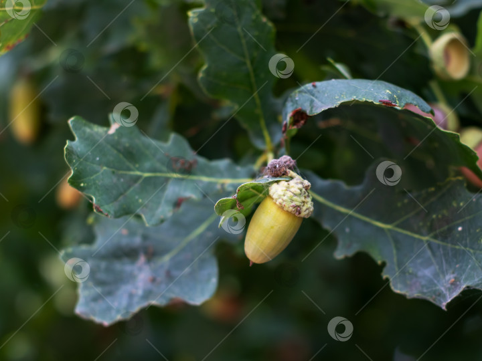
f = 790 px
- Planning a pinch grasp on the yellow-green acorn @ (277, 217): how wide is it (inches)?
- approx. 0.5in
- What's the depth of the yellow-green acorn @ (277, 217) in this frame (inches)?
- approx. 8.5in
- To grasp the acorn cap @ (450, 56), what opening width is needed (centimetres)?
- approx. 1.7cm
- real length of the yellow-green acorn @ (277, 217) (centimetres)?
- approx. 2.7cm
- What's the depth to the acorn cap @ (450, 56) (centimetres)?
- approx. 28.1cm
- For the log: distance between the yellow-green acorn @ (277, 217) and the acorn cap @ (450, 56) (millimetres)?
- approx. 105mm
